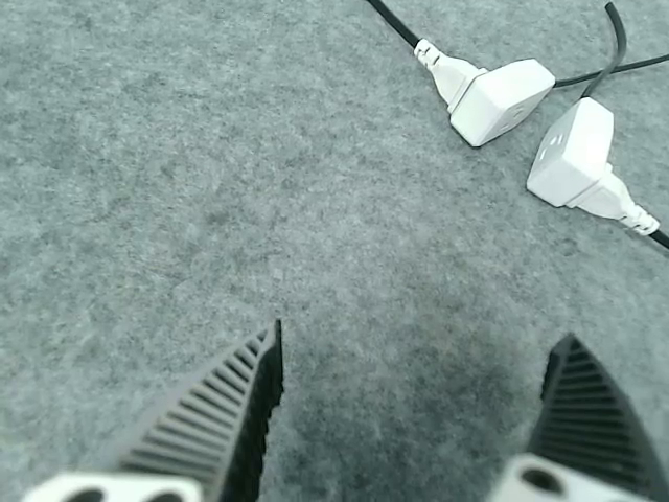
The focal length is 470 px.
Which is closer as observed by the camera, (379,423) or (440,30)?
(379,423)

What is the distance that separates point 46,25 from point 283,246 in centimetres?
11.5

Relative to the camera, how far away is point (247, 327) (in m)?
0.150

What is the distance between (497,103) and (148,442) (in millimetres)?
159

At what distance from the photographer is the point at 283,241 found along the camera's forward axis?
16.2 centimetres

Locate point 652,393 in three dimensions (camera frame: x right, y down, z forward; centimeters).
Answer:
(12.2, 5.3, 17.6)

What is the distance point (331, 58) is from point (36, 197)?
11.9 cm

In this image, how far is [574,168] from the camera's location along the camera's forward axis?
0.176 m

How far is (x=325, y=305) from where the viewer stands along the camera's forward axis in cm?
15.9

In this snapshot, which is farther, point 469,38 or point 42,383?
point 469,38

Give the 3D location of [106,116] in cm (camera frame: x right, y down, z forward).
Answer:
(-7.4, -4.6, 16.2)

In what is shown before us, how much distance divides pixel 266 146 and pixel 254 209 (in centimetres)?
2.5

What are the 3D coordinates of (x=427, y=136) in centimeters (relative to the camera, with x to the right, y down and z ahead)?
(4.1, -4.6, 19.1)

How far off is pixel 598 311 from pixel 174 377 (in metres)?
0.156

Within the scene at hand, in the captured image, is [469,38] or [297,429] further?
[469,38]

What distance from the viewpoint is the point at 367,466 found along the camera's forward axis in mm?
147

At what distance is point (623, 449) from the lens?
3.12 inches

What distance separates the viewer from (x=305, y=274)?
0.526 feet

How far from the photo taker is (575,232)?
19.1 cm

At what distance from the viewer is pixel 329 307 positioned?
0.159 meters

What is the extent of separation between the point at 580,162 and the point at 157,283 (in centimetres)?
15.5
